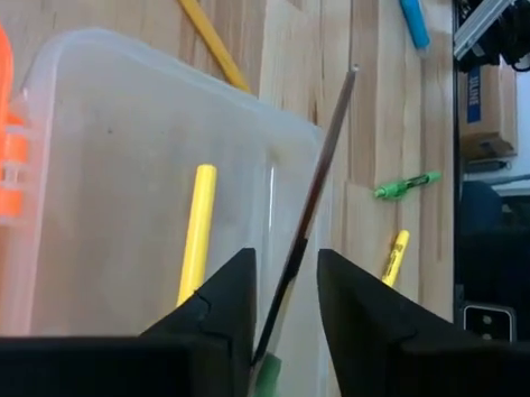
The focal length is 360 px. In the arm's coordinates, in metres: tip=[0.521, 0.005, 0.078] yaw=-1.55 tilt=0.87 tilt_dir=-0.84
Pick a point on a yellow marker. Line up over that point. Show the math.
Yellow marker: pixel (205, 179)
Spot straight below the gripper: (190, 268)
Error right in the image ~ 0.004 m
Error up in the image ~ 0.039 m
Image right, in the arm's axes = (cos(yaw), sin(yaw)) = (cos(-1.55), sin(-1.55)) = (0.021, -1.000)
Image up, in the arm's axes = (-sin(yaw), cos(yaw)) = (1.000, 0.021)
Move = error right * image right + error up * image up = 0.004 * (0.021, -1.000) + 0.039 * (1.000, 0.021) = (0.039, -0.003) m
Goal = tip + move = (0.521, 0.005) + (0.039, -0.003) = (0.560, 0.002) m
Length of the move = sqrt(0.039**2 + (-0.003)**2) = 0.039 m
Lined up already (within 0.02 m)? 0.039 >= 0.02, so no
